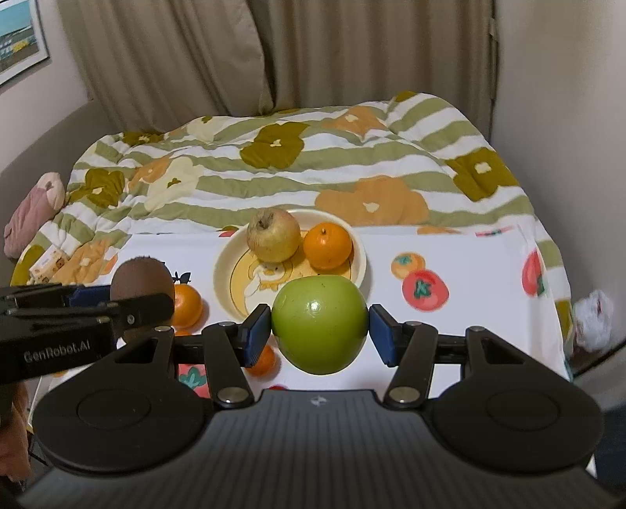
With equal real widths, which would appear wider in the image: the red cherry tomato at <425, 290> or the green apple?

the green apple

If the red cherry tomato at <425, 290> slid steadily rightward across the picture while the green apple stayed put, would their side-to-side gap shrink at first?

no

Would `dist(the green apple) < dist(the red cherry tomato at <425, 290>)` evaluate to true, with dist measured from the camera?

yes

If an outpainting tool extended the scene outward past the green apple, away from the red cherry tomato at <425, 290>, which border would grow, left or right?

left

